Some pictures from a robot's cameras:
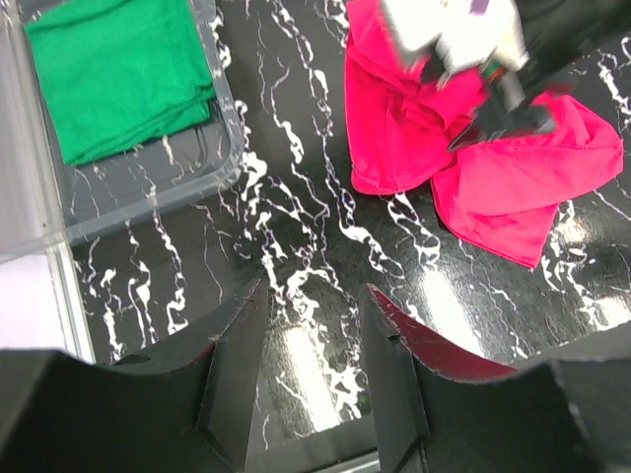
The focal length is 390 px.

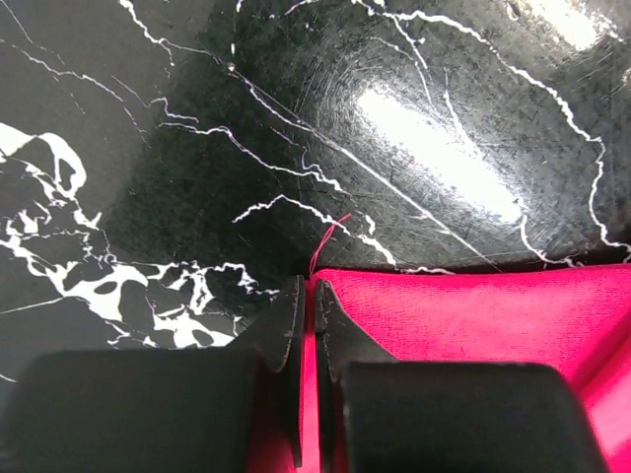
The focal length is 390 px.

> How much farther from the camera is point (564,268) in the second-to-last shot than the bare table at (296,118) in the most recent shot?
25.1 centimetres
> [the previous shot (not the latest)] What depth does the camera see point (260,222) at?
Around 42.7 centimetres
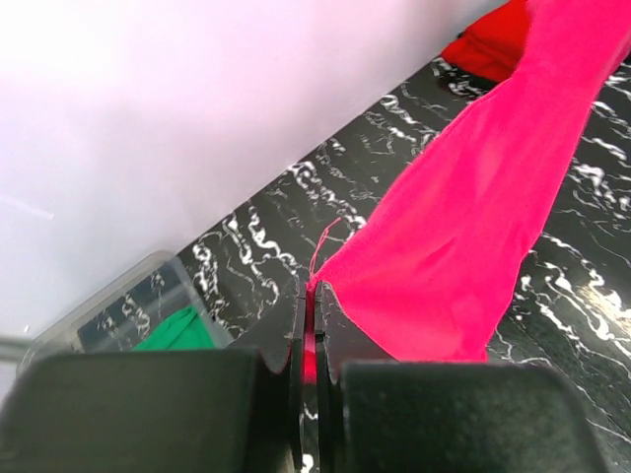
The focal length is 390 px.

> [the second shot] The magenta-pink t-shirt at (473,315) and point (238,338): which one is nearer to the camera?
Point (238,338)
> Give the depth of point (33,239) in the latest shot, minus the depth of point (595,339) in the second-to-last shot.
35.0 centimetres
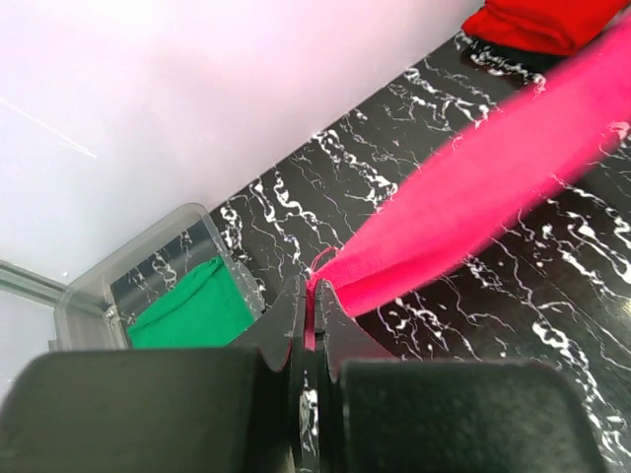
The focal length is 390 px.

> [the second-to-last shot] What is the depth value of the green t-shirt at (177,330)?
Around 61.9 centimetres
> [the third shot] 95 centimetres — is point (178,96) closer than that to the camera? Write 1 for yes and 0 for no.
1
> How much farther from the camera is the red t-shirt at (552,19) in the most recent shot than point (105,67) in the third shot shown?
19.2 centimetres
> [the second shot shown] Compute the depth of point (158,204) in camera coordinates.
Around 14.0 centimetres
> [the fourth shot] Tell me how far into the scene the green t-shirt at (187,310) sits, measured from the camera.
Around 63.4 centimetres
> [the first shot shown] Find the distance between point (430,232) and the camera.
Around 40.4 centimetres
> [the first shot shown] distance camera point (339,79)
Around 44.7 centimetres
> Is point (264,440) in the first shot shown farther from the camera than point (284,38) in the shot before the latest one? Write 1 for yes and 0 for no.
0
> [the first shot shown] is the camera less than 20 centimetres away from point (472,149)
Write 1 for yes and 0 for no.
0
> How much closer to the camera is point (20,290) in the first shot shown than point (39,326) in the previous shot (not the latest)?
19.5 centimetres
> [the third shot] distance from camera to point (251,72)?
Around 52.6 centimetres
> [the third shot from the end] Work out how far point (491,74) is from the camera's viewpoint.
Around 12.8 centimetres
